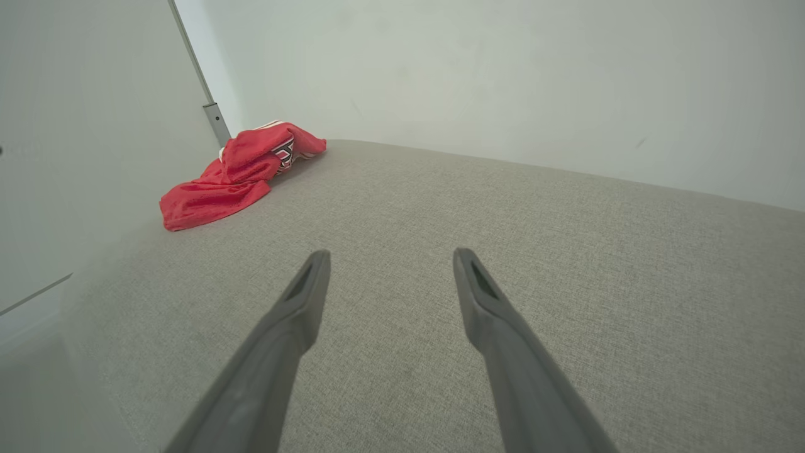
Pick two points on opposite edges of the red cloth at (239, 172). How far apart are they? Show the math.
Actual size ≈ 21.7 cm
Edges: (165, 227), (299, 128)
Size in pixels = √((299 - 165)² + (227 - 128)²) = 167 px
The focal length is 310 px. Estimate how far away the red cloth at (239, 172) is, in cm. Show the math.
Distance = focal length × actual size / size in pixels = 310 × 21.7 / 167 = 40.3 cm
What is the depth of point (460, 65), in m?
0.558
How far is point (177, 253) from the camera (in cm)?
34.0
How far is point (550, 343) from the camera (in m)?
0.187
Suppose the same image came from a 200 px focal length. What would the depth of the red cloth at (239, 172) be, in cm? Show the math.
Distance = focal length × actual size / size in pixels = 200 × 21.7 / 167 = 26.0 cm
